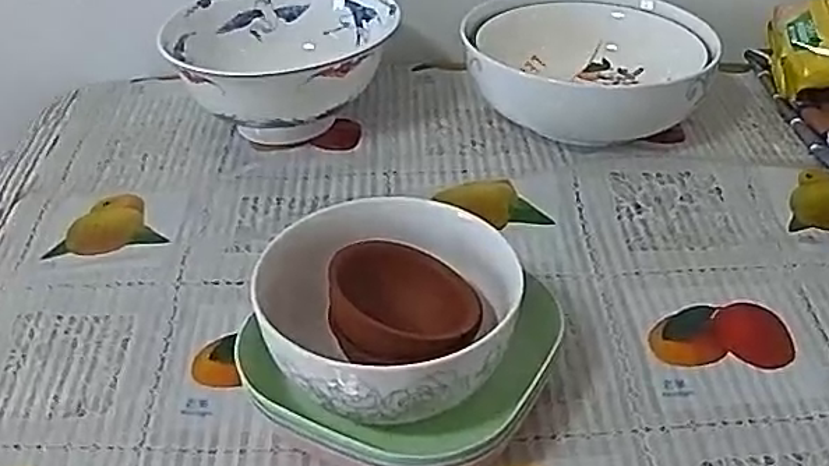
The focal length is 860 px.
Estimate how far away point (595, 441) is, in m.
0.408
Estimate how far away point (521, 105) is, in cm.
58.0
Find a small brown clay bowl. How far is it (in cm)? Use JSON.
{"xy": [387, 275], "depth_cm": 40.7}
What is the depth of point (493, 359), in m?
0.368
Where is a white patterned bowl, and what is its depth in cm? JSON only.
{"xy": [565, 85], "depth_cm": 55.4}
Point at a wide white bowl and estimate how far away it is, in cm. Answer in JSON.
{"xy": [293, 268], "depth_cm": 39.5}
